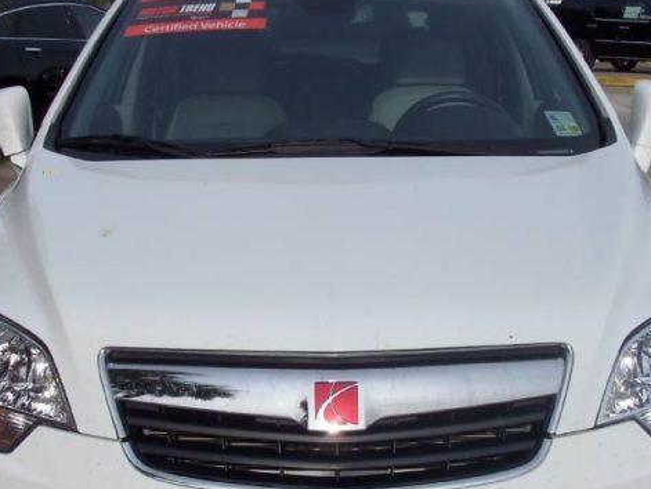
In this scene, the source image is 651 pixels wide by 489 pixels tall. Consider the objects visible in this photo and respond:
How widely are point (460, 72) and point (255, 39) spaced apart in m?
0.69

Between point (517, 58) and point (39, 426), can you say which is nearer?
point (39, 426)

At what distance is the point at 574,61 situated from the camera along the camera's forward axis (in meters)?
3.96

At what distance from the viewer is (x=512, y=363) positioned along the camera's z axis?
8.04 ft

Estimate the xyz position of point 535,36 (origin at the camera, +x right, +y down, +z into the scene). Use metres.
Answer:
(0.70, -0.69, 4.10)

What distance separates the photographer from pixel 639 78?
27.4 m

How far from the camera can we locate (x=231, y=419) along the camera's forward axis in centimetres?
241

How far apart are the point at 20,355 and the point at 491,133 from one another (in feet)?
5.58

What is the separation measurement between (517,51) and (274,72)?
2.71ft

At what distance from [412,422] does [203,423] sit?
42 centimetres

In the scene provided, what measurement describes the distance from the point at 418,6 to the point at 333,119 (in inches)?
25.7

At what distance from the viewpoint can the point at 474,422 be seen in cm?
242

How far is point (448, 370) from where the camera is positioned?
7.98 ft

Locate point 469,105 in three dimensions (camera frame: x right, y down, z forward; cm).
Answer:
(45, -44, 386)

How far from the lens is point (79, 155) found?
11.6ft

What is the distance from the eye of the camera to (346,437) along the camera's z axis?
7.80ft

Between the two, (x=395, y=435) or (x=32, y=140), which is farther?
(x=32, y=140)

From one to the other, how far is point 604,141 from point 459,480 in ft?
5.01

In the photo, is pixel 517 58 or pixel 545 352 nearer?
pixel 545 352

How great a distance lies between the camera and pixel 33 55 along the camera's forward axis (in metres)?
13.2

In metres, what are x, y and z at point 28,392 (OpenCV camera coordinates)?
(-0.62, 0.31, 2.53)
